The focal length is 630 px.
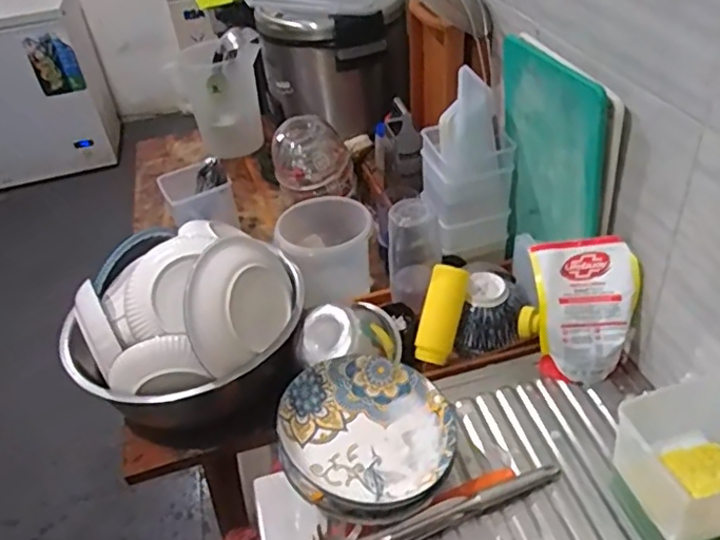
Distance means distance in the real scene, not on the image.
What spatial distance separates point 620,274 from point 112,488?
146.8 cm

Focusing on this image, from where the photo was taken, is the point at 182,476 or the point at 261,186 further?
the point at 182,476

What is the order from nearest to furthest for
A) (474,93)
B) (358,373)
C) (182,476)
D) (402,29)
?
(358,373) → (474,93) → (402,29) → (182,476)

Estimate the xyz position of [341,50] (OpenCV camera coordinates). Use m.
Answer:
(-0.045, -0.518, 1.480)

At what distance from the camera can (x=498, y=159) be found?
3.578ft

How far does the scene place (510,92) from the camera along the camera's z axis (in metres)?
1.04

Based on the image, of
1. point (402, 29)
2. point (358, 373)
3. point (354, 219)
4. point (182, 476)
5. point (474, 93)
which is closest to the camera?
point (358, 373)

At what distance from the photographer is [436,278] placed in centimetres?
101.6

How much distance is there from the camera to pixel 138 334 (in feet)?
2.90

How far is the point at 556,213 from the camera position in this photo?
3.308 ft

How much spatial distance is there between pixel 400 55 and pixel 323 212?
0.50m

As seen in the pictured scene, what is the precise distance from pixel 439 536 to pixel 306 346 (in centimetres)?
33.1

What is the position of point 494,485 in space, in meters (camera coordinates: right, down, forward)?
(0.171, 0.273, 0.796)

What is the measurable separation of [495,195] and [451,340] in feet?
0.93

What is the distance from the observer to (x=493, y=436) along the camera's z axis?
881mm

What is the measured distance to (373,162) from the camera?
5.099 ft

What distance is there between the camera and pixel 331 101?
160.2 cm

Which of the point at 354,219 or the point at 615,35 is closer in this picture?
the point at 615,35

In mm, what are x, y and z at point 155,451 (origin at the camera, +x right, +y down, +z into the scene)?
(-315, 280, 969)

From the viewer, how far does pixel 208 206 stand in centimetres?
130.1

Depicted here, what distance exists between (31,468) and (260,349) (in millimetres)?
1235

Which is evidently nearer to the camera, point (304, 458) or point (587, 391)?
point (304, 458)

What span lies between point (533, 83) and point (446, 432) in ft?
1.75
